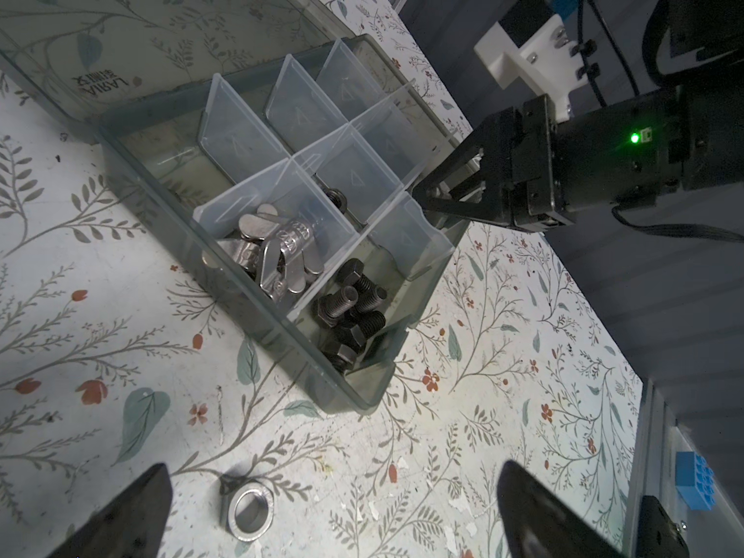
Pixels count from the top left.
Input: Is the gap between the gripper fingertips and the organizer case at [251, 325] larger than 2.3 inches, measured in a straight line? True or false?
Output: True.
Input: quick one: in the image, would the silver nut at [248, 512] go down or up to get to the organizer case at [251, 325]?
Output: up
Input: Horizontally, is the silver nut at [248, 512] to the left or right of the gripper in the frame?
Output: left
